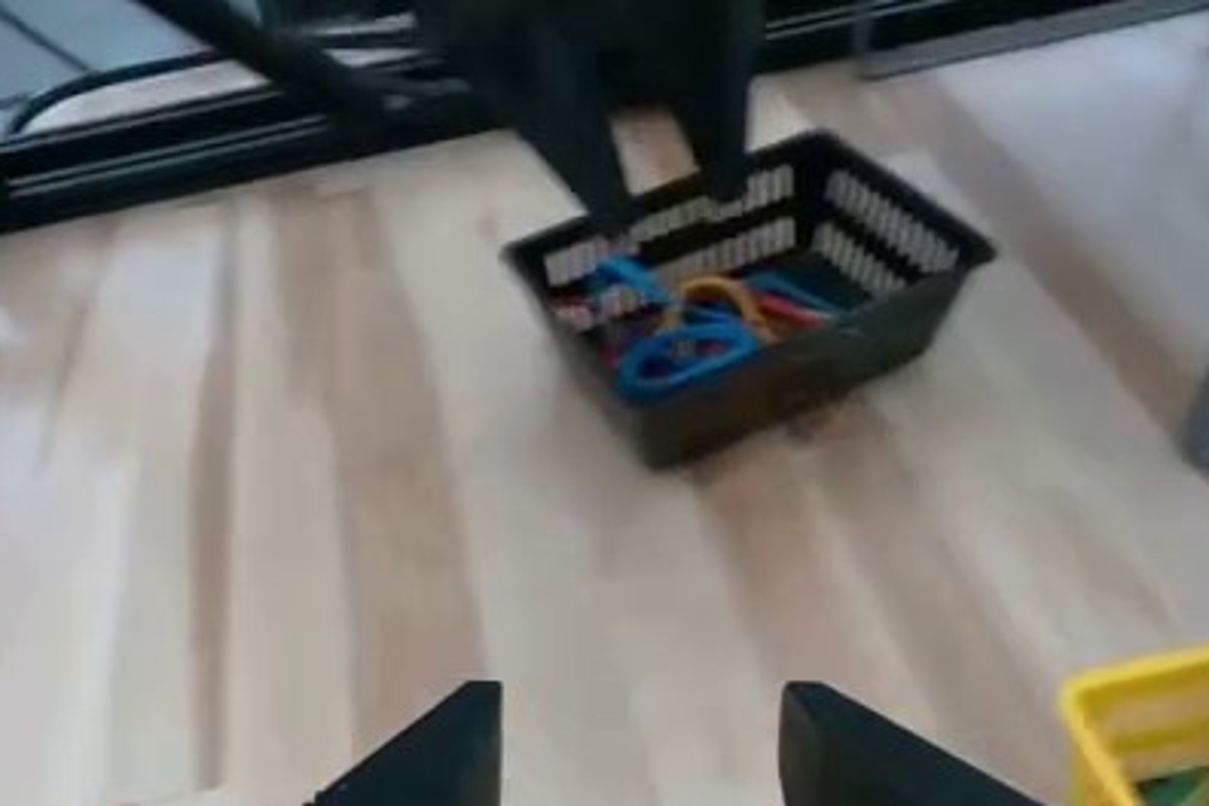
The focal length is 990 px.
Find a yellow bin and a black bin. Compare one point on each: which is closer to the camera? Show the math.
Yellow bin: pixel (1173, 712), depth ≈ 25.1 cm
Black bin: pixel (828, 224), depth ≈ 43.1 cm
Comparison: 25.1 < 43.1
Closer: yellow bin
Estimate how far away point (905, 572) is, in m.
0.341
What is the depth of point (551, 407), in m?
0.414
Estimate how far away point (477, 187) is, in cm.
52.7
